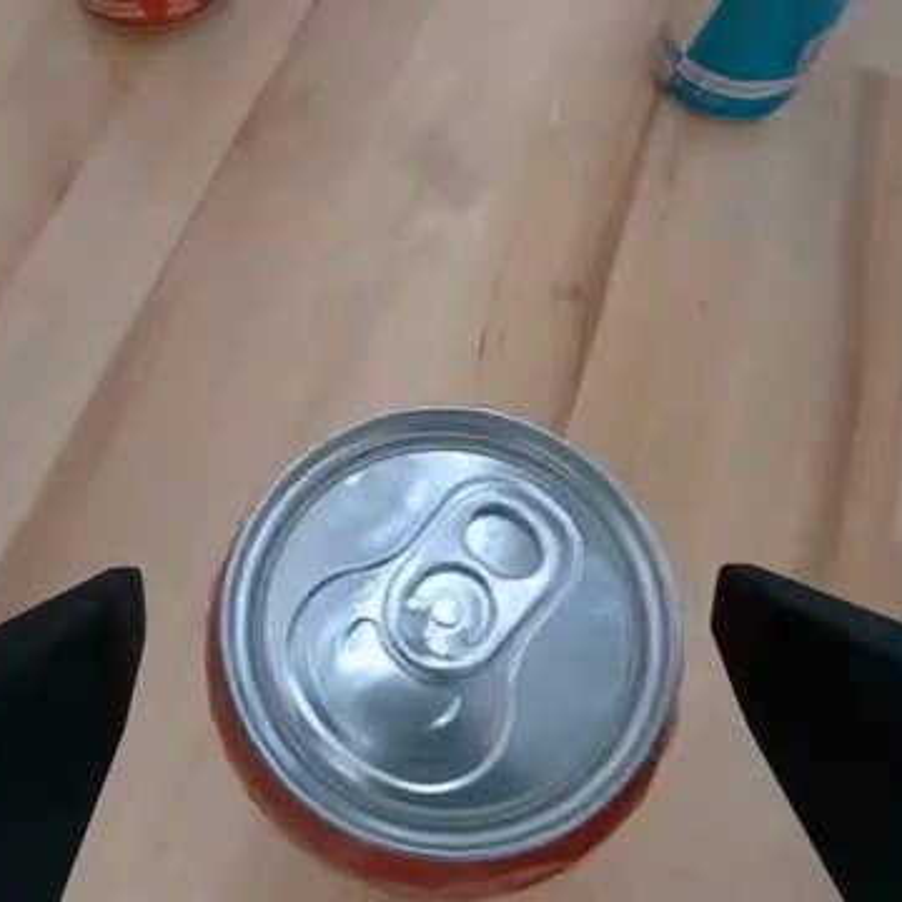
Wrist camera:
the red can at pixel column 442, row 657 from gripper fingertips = 1.7 centimetres
